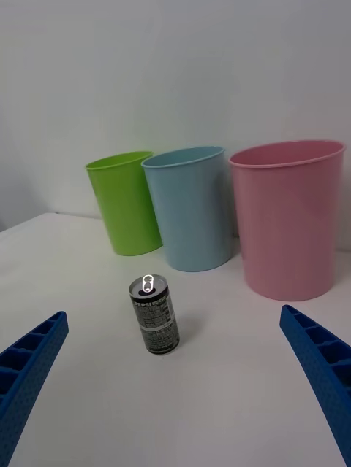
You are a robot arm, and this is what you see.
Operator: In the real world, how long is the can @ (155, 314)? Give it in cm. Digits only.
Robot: 11.4
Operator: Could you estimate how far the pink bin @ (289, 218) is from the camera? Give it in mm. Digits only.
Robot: 396
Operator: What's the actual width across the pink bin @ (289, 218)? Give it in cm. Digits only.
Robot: 14.3
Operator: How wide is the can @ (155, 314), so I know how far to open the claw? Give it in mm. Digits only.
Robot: 50
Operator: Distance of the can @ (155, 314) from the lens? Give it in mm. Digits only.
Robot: 374
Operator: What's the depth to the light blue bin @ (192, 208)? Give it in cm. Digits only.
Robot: 52.6
